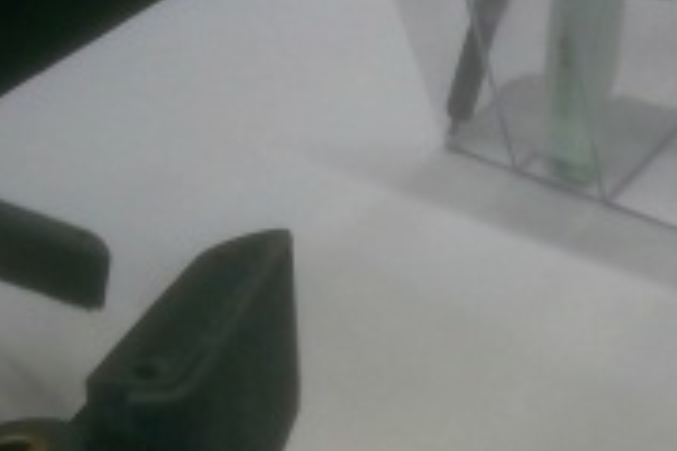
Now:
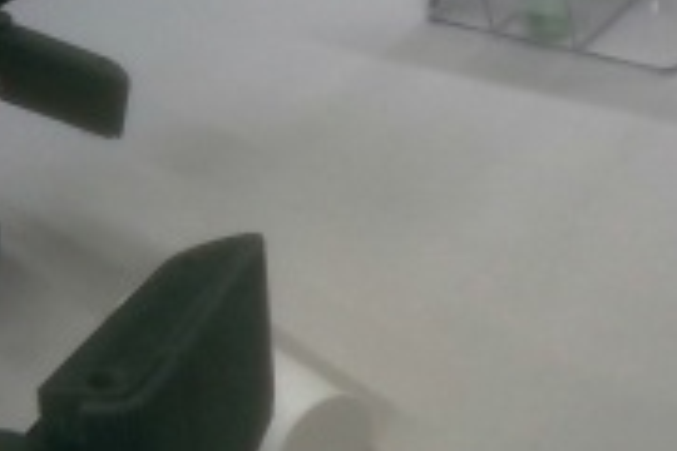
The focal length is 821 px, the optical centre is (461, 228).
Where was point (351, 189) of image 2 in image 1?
[360, 356]
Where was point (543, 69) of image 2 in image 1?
[567, 219]
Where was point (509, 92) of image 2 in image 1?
[531, 244]
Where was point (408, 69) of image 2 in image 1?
[422, 206]
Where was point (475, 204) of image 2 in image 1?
[494, 388]
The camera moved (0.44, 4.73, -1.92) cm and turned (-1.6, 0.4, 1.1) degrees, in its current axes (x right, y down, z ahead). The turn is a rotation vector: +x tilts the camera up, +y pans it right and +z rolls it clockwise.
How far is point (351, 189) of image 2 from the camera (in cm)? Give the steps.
Match in image 1: (360, 356)
Lens distortion: small
With the camera's turn undone = (360, 356) rotated by (1.6, -0.4, -1.1) degrees = (357, 335)
Shift in y = 335 - 189 = 146 px
Pixels from centre = 335 - 228 = 107 px
Depth = (focal length * move down - pixels from centre * move ahead) / shift = (821 * 4.73 - 107 * (-1.92)) / 146 = (3883.33 - (-205.44)) / 146 = 4088.77 / 146 = 28.0 cm
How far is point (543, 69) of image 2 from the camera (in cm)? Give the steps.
Match in image 1: (567, 219)
Lens distortion: small
With the camera's turn undone = (567, 219) rotated by (1.6, -0.4, -1.1) degrees = (561, 194)
Shift in y = 194 - 69 = 125 px
Pixels from centre = 194 - 228 = -34 px
Depth = (focal length * move down - pixels from centre * move ahead) / shift = (821 * 4.73 - (-34) * (-1.92)) / 125 = (3883.33 - 65.28) / 125 = 3818.05 / 125 = 30.5 cm
